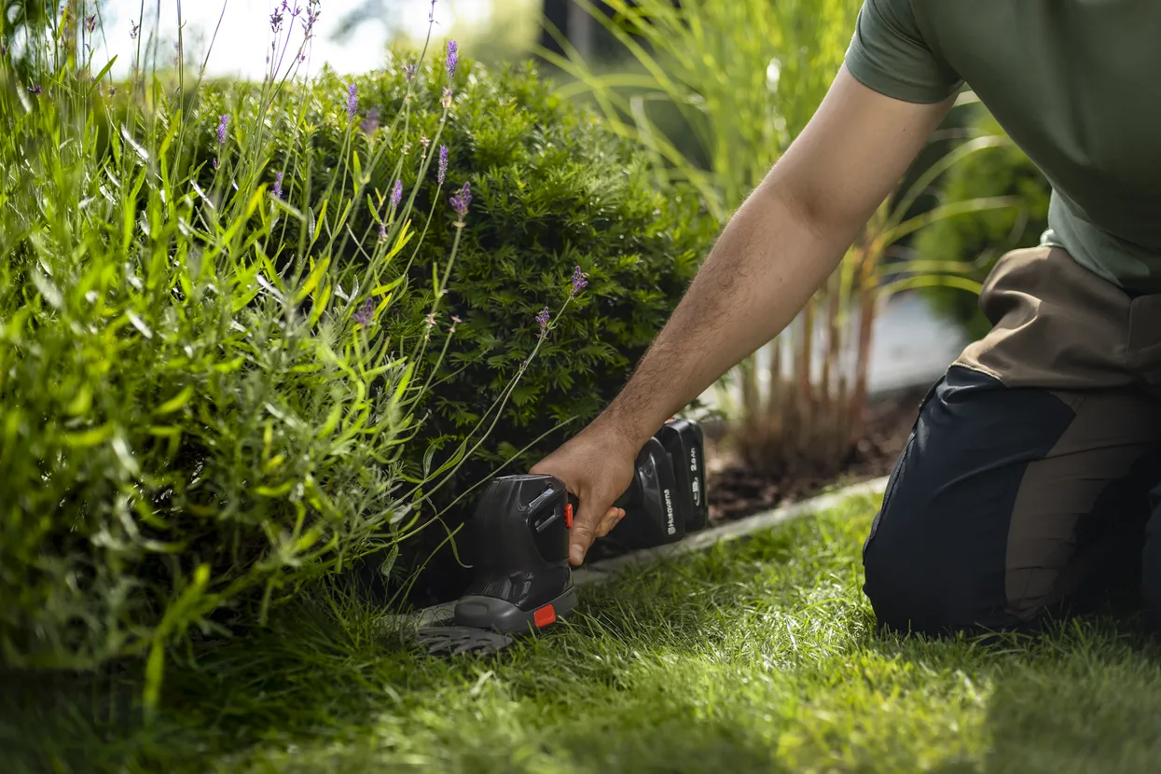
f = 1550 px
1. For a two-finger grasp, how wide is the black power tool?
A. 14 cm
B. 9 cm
A
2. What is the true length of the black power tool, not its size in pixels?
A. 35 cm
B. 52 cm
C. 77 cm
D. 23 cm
A
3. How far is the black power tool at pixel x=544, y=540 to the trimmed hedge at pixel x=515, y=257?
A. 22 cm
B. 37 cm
B
